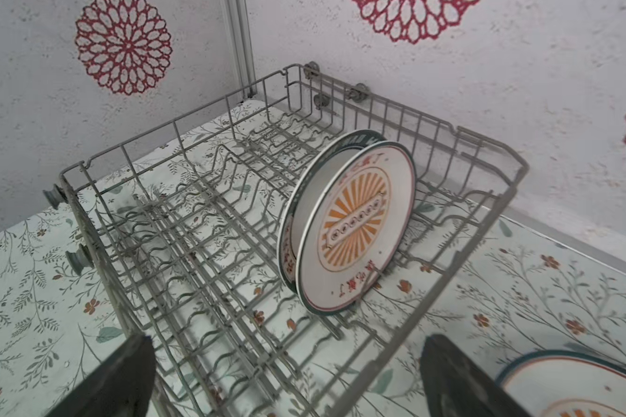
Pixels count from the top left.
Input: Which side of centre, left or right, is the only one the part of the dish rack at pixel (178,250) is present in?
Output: left
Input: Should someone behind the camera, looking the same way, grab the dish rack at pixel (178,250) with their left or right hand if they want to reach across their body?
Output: right
